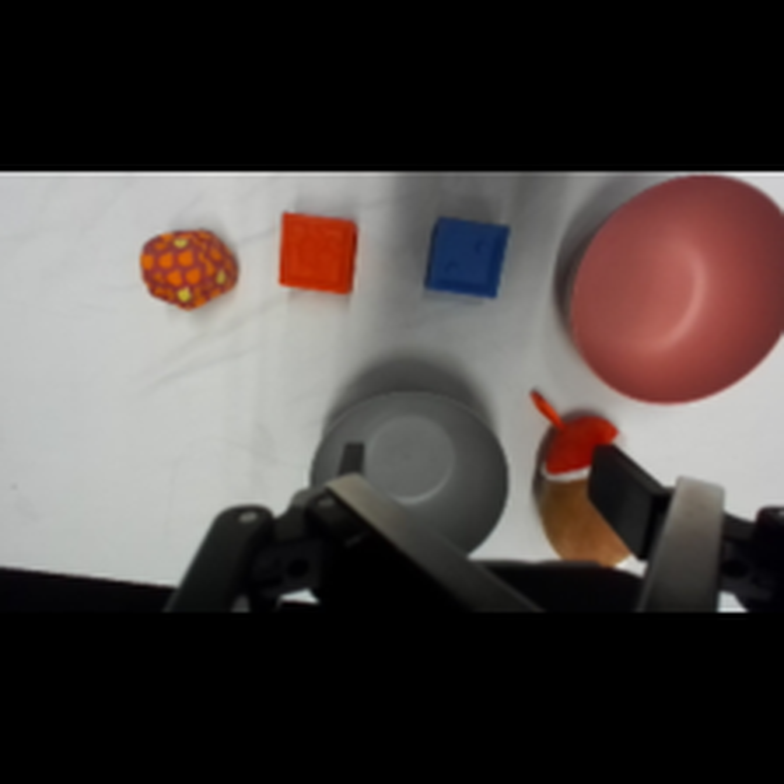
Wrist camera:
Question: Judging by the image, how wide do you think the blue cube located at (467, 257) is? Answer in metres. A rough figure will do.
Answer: 0.06

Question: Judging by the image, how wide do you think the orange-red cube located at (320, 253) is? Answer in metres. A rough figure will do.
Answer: 0.06

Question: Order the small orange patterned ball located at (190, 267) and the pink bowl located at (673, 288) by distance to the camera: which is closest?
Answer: small orange patterned ball

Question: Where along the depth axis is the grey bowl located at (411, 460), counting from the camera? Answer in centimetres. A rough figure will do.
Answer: 43

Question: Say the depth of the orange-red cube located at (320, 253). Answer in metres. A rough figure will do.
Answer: 0.34

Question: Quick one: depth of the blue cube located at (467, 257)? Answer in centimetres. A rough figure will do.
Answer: 34

